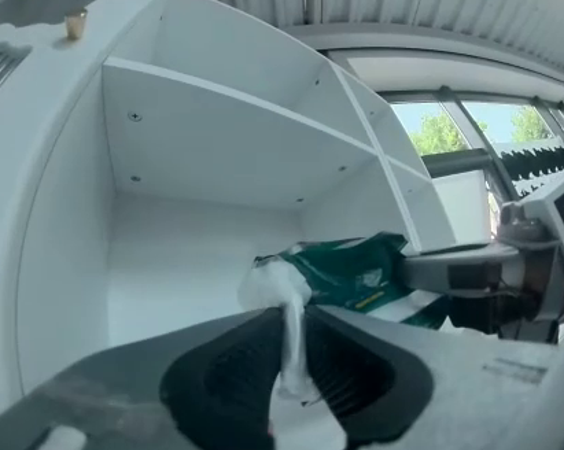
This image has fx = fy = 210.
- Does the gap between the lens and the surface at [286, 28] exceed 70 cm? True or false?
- true
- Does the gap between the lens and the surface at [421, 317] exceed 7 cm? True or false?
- true
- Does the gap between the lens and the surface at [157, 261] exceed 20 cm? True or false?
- true
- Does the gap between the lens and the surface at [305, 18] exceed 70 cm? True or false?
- true
